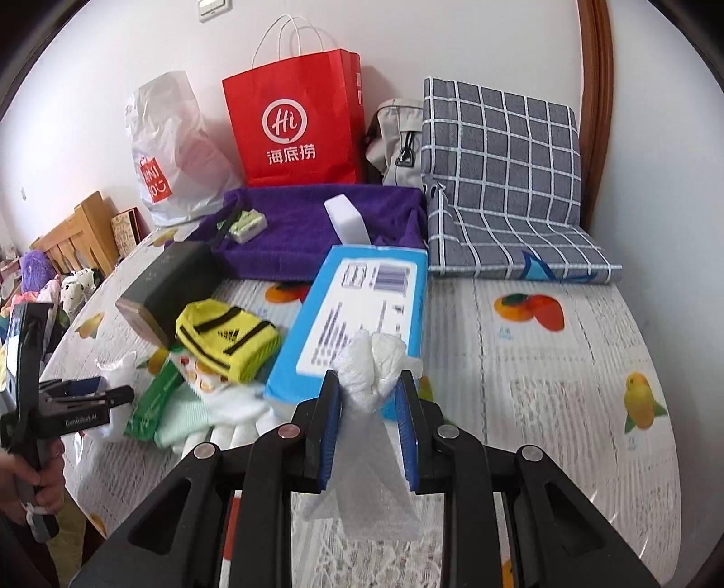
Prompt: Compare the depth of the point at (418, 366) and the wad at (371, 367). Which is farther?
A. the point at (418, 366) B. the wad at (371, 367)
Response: A

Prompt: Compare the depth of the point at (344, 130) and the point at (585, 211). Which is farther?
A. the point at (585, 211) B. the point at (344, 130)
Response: A

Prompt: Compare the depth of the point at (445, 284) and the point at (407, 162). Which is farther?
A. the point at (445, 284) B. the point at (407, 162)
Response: B

